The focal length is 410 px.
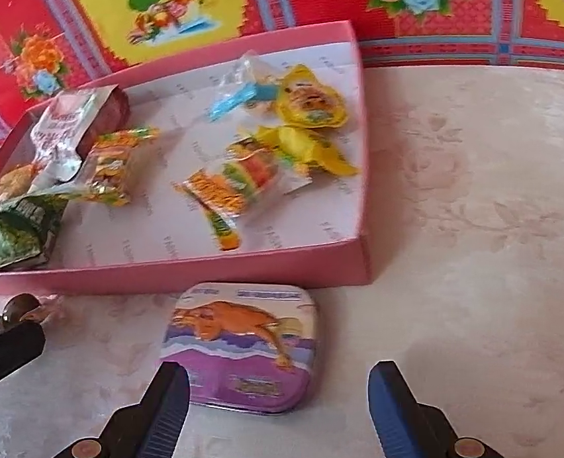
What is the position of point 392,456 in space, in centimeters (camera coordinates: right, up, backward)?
(2.7, -5.5, -8.6)

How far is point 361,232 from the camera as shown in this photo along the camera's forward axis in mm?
132

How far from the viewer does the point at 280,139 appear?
7.41 inches

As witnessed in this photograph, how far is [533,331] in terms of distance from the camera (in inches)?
4.97

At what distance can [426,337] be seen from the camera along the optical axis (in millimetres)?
137

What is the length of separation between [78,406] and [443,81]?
0.266 metres

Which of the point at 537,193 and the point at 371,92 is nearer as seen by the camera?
the point at 537,193

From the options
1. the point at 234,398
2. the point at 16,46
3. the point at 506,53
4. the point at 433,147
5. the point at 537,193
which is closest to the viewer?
the point at 234,398

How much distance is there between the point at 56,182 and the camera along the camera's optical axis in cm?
25.0

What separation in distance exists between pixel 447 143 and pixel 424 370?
4.63 inches

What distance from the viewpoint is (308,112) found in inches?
7.84

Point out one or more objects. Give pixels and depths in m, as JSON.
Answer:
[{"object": "purple tin", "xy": [247, 351], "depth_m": 0.135}, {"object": "tray", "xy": [159, 278], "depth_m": 0.162}]

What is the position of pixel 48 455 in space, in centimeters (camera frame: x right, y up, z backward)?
(-10.7, -10.0, -14.1)

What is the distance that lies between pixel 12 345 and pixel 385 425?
15.5 centimetres

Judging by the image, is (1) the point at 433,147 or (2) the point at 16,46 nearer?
(1) the point at 433,147

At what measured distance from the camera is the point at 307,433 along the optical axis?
127 mm

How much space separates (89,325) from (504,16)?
29.7 centimetres

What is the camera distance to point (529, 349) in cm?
12.3
